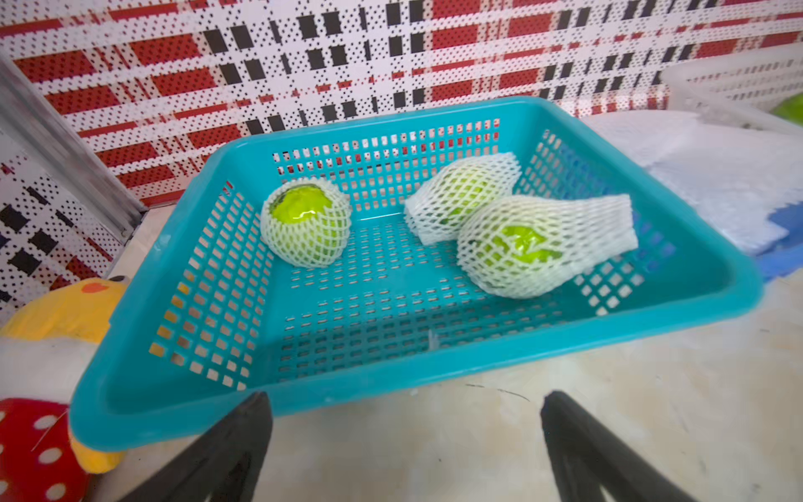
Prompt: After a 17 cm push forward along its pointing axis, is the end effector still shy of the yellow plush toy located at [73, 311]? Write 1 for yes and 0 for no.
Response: 0

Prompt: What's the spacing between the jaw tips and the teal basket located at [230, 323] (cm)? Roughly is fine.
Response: Distance from the claw tips to the teal basket is estimated at 19 cm.

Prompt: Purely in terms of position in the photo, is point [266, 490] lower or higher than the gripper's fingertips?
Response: Point [266, 490] is lower in the photo.

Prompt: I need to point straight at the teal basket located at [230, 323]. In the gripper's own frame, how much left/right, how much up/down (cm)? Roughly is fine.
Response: In the tool frame, pointing the fingers straight at the teal basket located at [230, 323] calls for a shift of 14 cm to the left and 6 cm down.

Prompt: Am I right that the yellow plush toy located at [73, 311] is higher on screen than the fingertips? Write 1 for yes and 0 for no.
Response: 1.

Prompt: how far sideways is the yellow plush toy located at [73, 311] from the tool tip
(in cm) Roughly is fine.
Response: The lateral move that lines the hand up with the yellow plush toy located at [73, 311] is 23 cm to the left.

